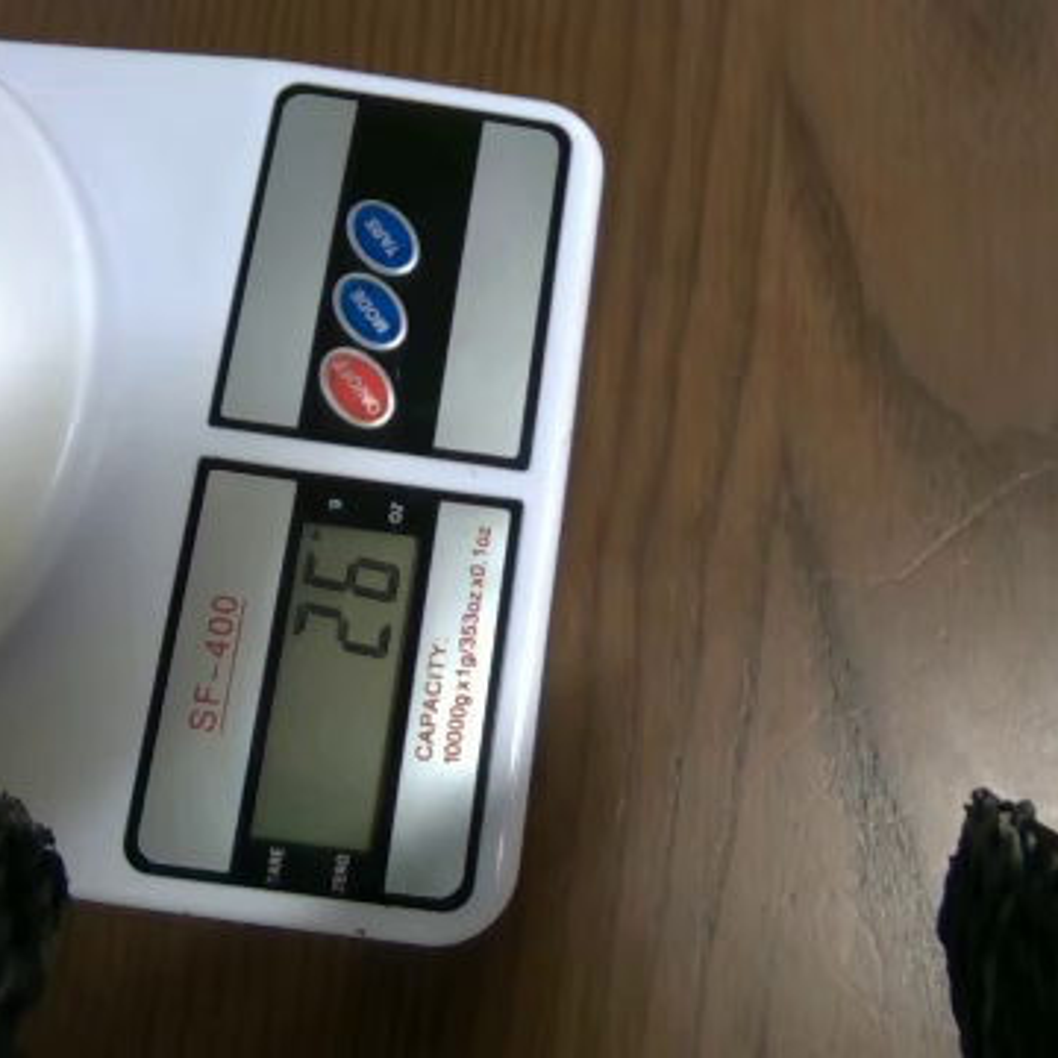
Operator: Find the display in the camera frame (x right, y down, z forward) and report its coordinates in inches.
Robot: [-1.0, 0.2, 6.4]
